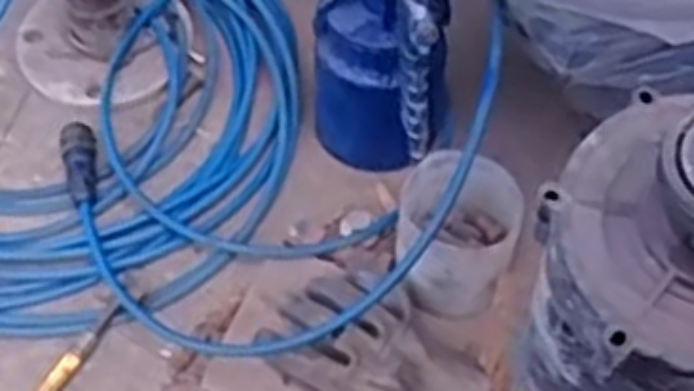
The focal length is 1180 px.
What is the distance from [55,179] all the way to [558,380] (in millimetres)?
532

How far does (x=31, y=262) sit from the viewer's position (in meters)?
0.932

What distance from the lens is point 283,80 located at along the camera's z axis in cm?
104.7

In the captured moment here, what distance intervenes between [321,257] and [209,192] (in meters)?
0.117

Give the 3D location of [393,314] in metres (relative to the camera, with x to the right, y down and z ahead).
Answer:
(0.034, 0.088, 0.879)

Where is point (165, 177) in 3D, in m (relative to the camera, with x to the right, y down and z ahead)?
(-0.152, -0.015, 0.990)

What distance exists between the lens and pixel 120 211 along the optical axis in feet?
3.136

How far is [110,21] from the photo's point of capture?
1.033 m

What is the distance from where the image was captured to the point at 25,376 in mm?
873

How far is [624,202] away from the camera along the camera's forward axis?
0.543 meters

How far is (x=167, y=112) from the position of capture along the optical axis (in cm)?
103.1

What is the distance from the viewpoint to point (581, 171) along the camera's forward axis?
545 millimetres

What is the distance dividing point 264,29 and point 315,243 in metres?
0.242

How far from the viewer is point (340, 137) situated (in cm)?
98.9

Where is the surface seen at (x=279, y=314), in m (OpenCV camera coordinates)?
(-0.050, 0.089, 0.889)
